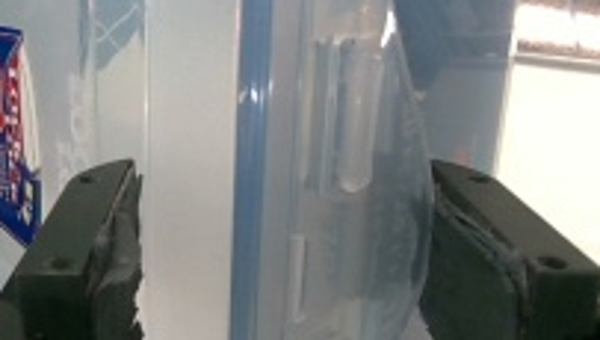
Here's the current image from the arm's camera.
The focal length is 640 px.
The 3D distance between the container near (190, 116) and the spot at pixel (285, 178) comes to 0.7 in.
The real-world distance between the spot at pixel (353, 110) and the spot at pixel (433, 205) is approximately 0.9 in.
The offset in depth of the spot at pixel (48, 60) relative to the spot at pixel (285, 178) is 2.8 in.
In camera coordinates, the container near (190, 116) has a depth of 3.5 in.
Looking through the camera, the spot at pixel (229, 308) is about 3.3 in away.
The vector from the spot at pixel (373, 102) to the spot at pixel (229, 308) has a length of 1.3 in.
The direct distance between the spot at pixel (465, 282) and the spot at pixel (48, 60) works out to 4.4 in.
The camera sees the spot at pixel (353, 110) at a depth of 3.3 in.
